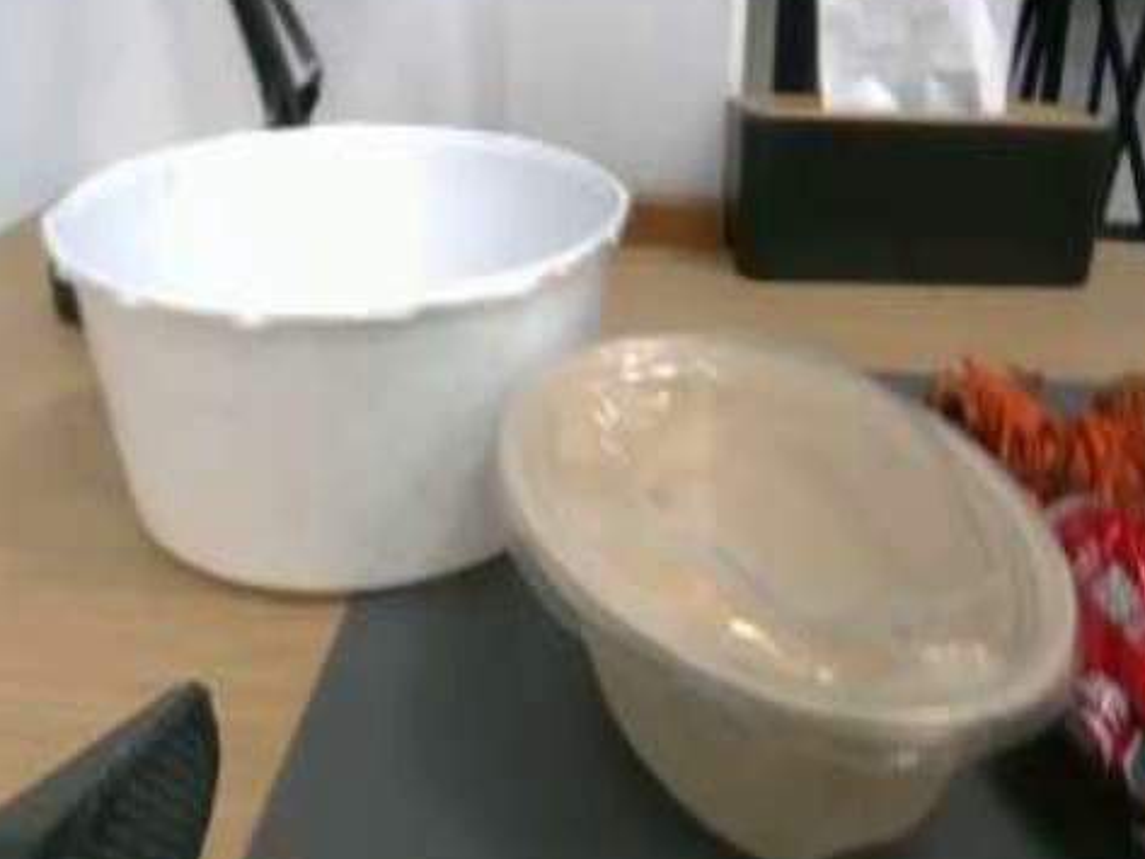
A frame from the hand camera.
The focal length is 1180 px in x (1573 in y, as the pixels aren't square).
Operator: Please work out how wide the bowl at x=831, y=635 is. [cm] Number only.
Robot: 13
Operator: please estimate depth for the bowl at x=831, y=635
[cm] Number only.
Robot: 28
